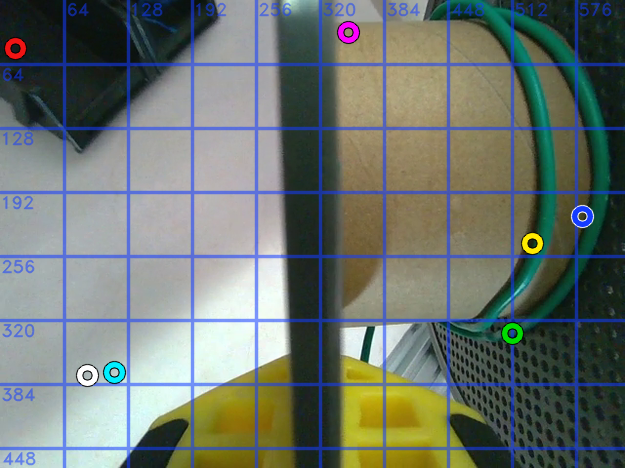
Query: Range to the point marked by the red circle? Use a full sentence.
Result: From the viewpoint of this photo, the point marked by the red circle is 36.3 cm away.
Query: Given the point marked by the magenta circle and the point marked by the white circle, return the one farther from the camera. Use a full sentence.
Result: Comparing how far the point marked by the magenta circle and the point marked by the white circle are from the camera, the farther is the point marked by the white circle.
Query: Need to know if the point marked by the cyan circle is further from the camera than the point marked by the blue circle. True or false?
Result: true
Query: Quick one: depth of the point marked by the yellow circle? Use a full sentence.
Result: In camera coordinates, the point marked by the yellow circle has a depth of 8.3 cm.
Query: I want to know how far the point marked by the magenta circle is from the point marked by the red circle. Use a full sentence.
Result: Going straight from the point marked by the magenta circle to the point marked by the red circle covers 42.5 cm.
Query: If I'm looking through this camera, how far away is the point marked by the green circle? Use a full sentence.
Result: The distance from the camera to the point marked by the green circle is 11.2 cm.
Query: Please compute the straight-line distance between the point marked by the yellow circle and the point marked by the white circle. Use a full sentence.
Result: The actual distance between the point marked by the yellow circle and the point marked by the white circle is close to 37.0 cm.
